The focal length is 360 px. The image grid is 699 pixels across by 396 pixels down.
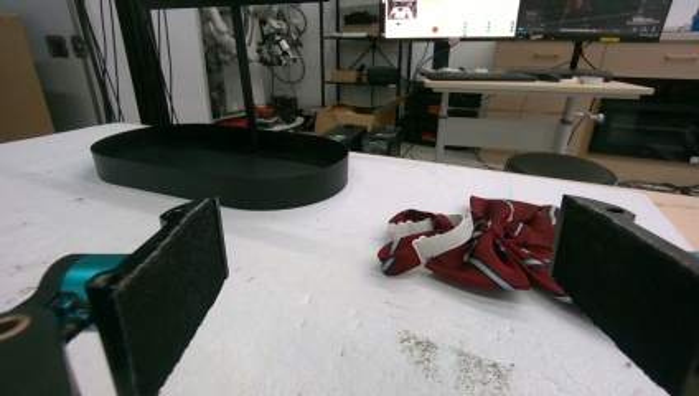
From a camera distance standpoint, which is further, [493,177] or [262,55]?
[262,55]

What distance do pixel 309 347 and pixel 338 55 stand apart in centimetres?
344.8

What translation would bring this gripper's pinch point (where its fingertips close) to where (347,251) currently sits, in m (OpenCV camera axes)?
(-0.010, 0.028, 0.138)

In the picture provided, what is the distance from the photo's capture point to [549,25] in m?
1.544

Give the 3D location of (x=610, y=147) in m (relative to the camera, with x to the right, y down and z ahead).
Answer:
(1.645, -0.322, 2.222)

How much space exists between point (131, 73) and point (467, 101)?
183.3 cm

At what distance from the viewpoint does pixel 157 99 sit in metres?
1.362

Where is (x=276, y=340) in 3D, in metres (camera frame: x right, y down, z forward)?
(-0.035, 0.069, 0.174)

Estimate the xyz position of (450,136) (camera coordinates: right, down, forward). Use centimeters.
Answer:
(53.7, -32.8, 186.7)

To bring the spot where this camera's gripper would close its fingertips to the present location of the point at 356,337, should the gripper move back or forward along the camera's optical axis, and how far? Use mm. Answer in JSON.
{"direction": "forward", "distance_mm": 64}

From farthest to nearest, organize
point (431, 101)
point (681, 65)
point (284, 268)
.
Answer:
1. point (431, 101)
2. point (681, 65)
3. point (284, 268)

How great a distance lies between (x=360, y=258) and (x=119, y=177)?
0.269m

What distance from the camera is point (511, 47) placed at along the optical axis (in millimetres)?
2218

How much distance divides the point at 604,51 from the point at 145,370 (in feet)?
8.184

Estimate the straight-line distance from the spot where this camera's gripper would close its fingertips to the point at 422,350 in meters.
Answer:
0.089

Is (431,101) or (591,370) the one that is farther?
(431,101)

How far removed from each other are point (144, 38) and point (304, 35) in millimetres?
2295

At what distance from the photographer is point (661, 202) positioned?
0.383 metres

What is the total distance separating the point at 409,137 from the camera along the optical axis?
9.598 feet

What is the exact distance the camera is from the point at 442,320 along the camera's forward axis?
187 millimetres

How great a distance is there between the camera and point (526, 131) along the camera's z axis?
1.781 metres

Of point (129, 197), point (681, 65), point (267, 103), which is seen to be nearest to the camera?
point (129, 197)

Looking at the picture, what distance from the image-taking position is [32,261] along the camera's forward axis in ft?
0.770

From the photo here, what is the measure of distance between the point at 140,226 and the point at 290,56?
9.813 ft

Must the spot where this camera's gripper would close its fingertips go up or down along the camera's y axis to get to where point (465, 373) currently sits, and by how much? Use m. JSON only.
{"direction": "down", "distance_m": 0.069}

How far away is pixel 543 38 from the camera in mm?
1578
